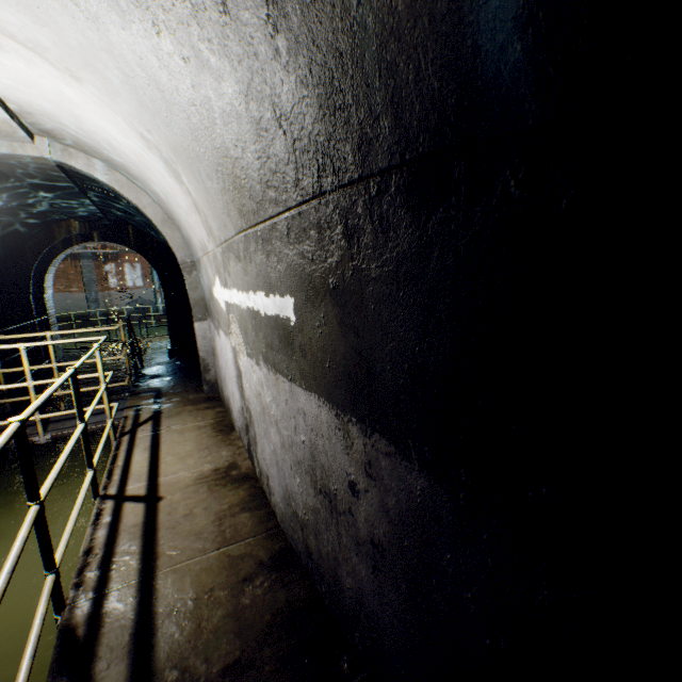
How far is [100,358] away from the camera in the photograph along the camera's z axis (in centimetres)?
408

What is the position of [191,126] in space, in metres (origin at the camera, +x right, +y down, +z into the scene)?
(-0.84, -1.21, 1.92)

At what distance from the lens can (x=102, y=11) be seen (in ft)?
5.46

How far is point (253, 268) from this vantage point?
220cm

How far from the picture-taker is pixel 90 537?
8.79 feet

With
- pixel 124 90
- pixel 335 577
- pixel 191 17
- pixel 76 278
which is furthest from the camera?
pixel 76 278

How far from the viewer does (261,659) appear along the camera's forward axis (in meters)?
1.78

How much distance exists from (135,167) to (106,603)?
14.1 feet

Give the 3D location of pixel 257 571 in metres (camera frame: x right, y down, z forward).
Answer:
(-0.57, 1.57, 2.31)

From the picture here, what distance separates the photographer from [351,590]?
175 centimetres

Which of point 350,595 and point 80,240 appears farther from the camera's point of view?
point 80,240

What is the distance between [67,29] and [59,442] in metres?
6.93

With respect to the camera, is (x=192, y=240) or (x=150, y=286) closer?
(x=192, y=240)

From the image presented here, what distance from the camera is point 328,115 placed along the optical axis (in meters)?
1.04

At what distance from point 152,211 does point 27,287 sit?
792 cm

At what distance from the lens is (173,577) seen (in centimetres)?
230

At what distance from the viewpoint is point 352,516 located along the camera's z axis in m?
1.62

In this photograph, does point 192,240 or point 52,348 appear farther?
point 52,348

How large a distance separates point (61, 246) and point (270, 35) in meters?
12.5

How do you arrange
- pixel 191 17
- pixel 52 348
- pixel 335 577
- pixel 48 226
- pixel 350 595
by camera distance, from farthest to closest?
pixel 48 226, pixel 52 348, pixel 335 577, pixel 350 595, pixel 191 17

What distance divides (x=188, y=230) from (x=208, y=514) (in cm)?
342

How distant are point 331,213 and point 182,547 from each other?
2.66 meters

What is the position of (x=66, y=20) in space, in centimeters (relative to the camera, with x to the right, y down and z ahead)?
(-157, -183, 195)
